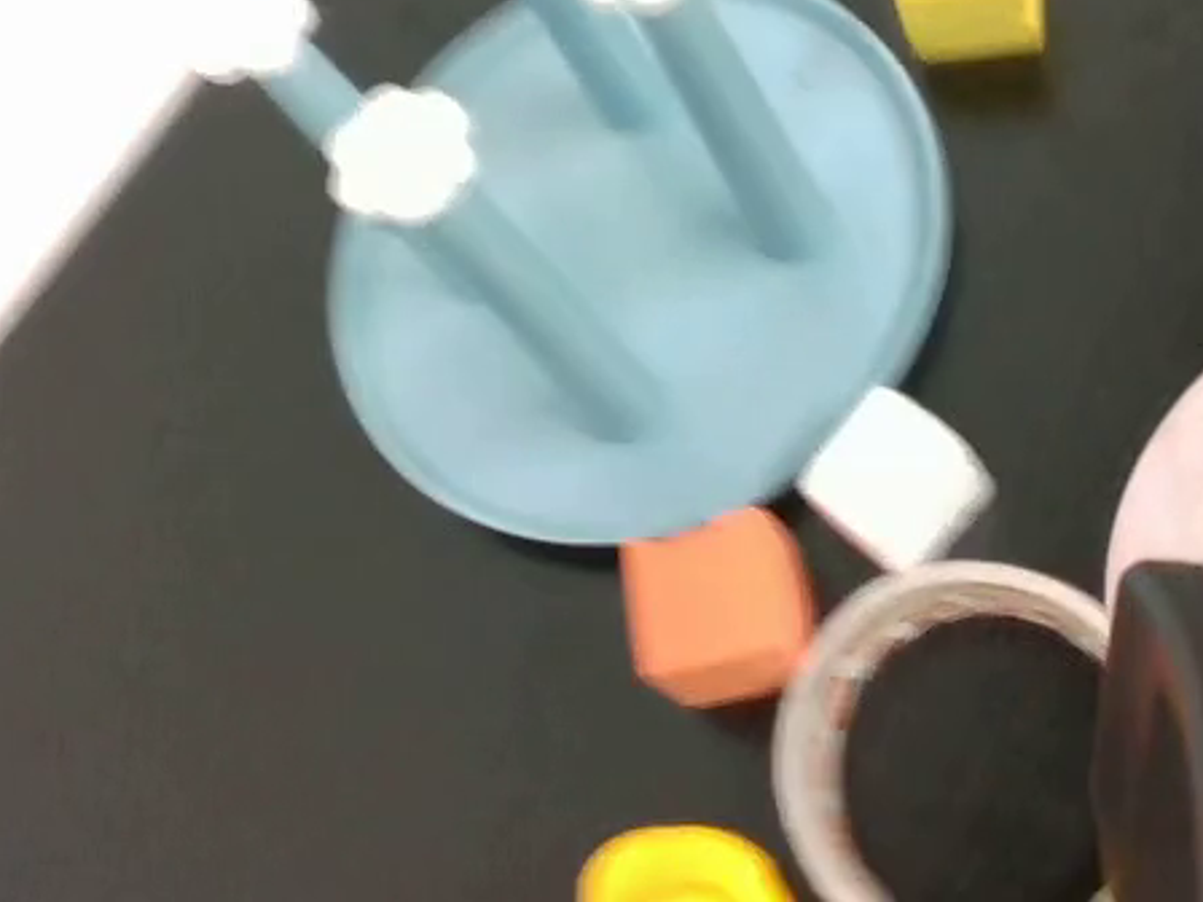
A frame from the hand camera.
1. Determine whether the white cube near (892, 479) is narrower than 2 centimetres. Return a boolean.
false
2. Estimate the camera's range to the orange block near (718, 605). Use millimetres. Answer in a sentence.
In this image, the depth of the orange block near (718, 605) is roughly 390 millimetres.
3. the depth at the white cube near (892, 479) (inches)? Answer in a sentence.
Along the camera's viewing axis, the white cube near (892, 479) is 15.6 inches out.
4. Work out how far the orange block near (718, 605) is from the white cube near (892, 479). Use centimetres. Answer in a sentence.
The distance from the orange block near (718, 605) to the white cube near (892, 479) is 5.2 centimetres.
